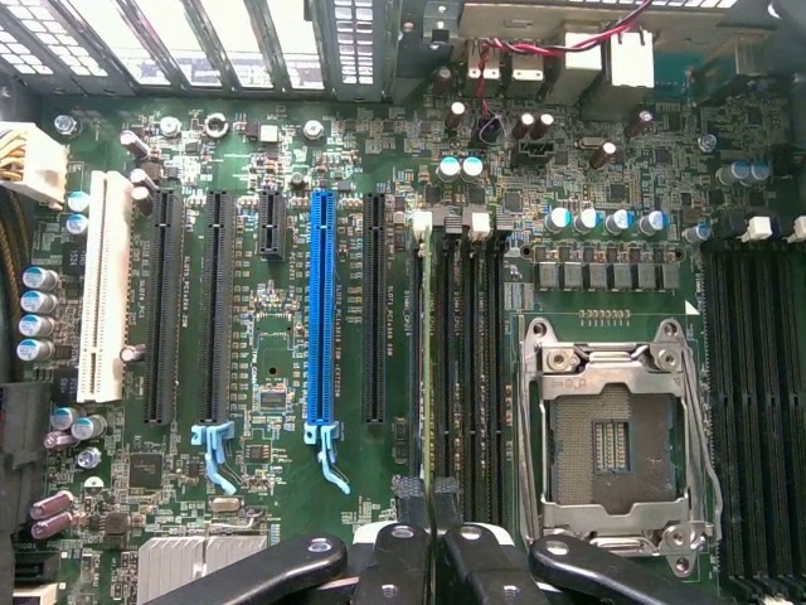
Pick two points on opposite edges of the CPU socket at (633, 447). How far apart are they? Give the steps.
Physical size ≈ 7.9 cm
Edge pixels: (517, 446), (706, 448)
Size in the image = sqrt((706 - 517)^2 + (448 - 446)^2) = 189 px
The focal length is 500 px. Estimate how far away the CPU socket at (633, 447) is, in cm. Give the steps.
Depth = focal length * physical size / size in the image = 500 * 7.9 / 189 = 20.9 cm
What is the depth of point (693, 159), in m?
0.217
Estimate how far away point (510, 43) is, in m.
0.198
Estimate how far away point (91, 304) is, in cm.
18.2
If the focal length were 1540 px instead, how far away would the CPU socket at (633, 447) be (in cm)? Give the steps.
Depth = focal length * physical size / size in the image = 1540 * 7.9 / 189 = 64.4 cm
